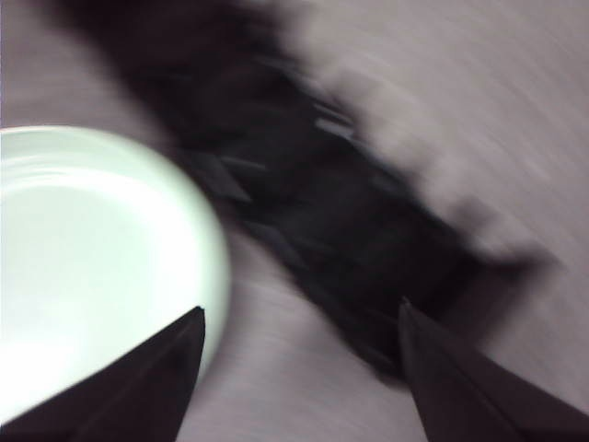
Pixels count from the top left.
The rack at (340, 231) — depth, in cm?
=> 29.2
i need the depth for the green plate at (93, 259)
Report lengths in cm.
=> 27.0
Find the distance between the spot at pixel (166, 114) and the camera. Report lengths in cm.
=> 29.4
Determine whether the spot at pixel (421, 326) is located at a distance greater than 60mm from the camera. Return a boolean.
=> true
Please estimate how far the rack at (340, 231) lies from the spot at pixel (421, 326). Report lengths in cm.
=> 18.9
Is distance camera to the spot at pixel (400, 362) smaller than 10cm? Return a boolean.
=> false
